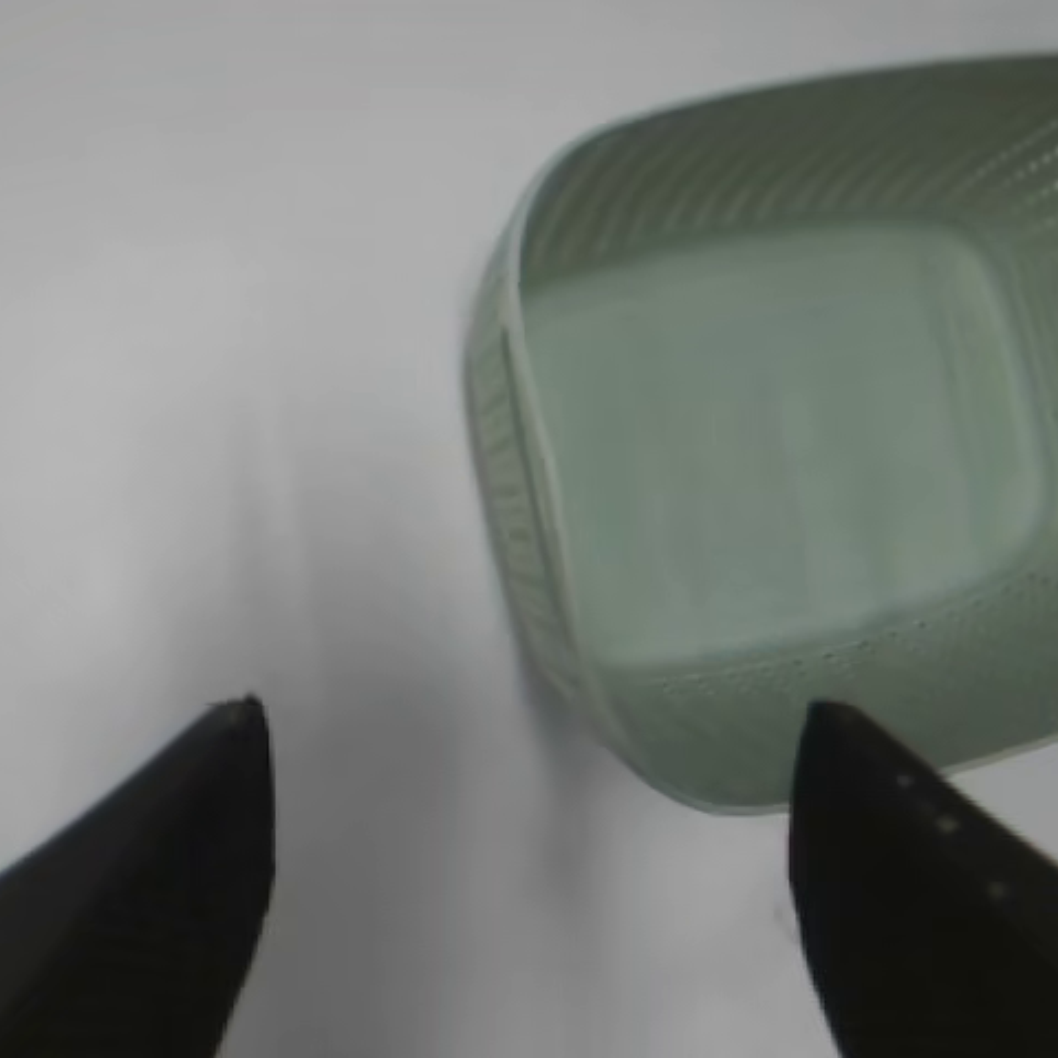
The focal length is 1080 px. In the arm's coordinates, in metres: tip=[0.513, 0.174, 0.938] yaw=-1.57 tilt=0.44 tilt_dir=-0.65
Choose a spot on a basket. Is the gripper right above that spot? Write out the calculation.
Basket: at (840, 373)
Where the gripper would land: (349, 612)
Error right in the image ≈ 0.141 m
Error up in the image ≈ 0.068 m
Image right, in the arm's axes = (cos(yaw), sin(yaw)) = (cos(-1.57), sin(-1.57)) = (0.001, -1.000)
Image up, in the arm's axes = (-sin(yaw), cos(yaw)) = (1.000, 0.001)
Move = error right · image right + error up · image up = 0.141 · (0.001, -1.000) + 0.068 · (1.000, 0.001) = (0.068, -0.141) m
Goal = tip + move = (0.513, 0.174) + (0.068, -0.141) = (0.581, 0.033) m
Length of the move = √(0.068² + (-0.141)²) = 0.157 m
Lined up (within 0.02 m)? 0.157 ≥ 0.02, so no
